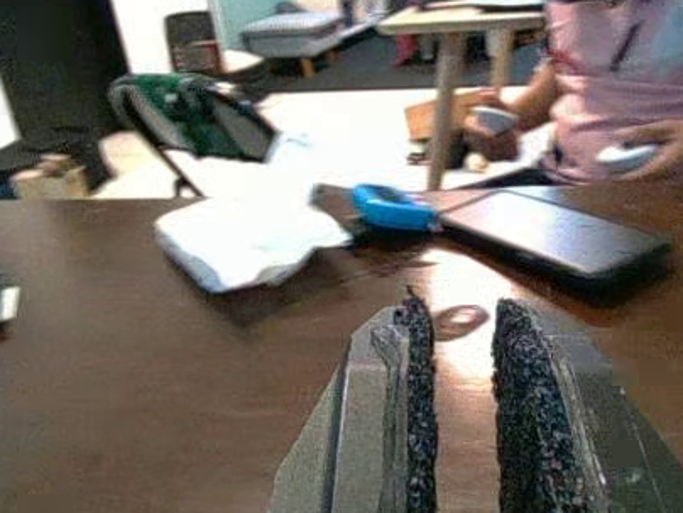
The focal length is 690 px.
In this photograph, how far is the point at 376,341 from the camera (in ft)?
0.30

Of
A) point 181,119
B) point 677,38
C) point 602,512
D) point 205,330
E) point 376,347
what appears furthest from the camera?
point 181,119

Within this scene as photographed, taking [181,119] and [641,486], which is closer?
[641,486]

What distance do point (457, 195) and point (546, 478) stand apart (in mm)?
492

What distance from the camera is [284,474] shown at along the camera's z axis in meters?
0.07

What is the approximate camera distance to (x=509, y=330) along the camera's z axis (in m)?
0.10

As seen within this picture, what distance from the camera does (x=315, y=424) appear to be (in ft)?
0.26

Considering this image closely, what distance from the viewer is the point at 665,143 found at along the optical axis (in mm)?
735

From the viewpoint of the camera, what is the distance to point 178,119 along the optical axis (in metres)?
1.14

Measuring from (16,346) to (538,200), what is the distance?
1.223 feet

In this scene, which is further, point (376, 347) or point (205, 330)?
point (205, 330)

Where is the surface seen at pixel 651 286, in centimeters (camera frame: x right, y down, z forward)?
(18.7, 1.8, 40.0)

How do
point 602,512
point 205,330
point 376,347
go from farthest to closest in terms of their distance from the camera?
point 205,330
point 376,347
point 602,512

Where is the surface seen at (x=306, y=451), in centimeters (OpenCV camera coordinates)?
(-0.4, 2.1, 7.7)

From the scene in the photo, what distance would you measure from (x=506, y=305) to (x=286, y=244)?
36.5 cm

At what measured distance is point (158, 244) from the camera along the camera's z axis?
0.56 metres

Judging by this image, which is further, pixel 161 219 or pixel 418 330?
pixel 161 219

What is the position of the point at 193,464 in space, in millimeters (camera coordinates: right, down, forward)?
(-69, 97, 330)

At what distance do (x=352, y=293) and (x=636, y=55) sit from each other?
0.60 meters

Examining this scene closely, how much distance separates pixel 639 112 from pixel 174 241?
0.61 m

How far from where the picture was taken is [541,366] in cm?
8.6

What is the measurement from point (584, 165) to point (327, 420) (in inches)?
34.49

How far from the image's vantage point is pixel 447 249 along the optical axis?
1.594ft
